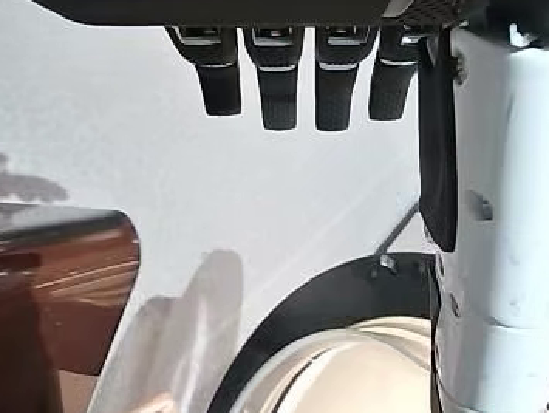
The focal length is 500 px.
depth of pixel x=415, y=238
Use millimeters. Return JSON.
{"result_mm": 1092}
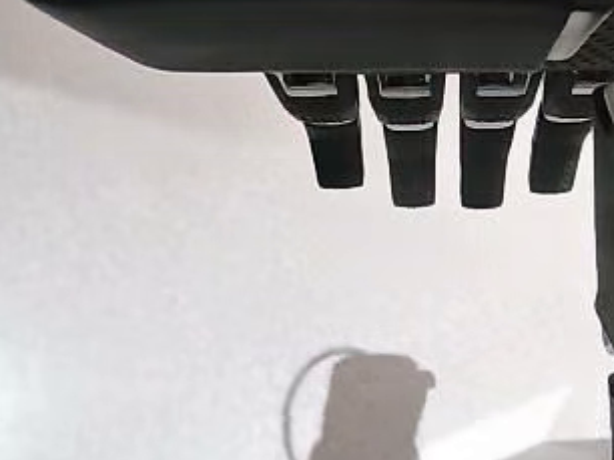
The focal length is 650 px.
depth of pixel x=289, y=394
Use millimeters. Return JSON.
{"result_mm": 614}
